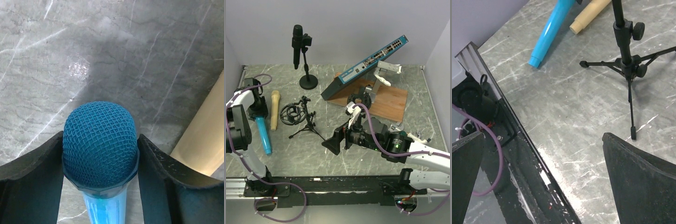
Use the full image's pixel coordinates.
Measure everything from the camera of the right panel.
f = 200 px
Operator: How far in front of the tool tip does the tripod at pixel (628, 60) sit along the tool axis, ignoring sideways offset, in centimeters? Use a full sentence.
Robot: Counting only the direction the gripper points, the tripod at pixel (628, 60) is ahead of the jaw tips by 18.1 cm.
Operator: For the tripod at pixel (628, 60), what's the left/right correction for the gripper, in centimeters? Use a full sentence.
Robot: The TCP must translate sideways to align with the tripod at pixel (628, 60), by 12.8 cm right.
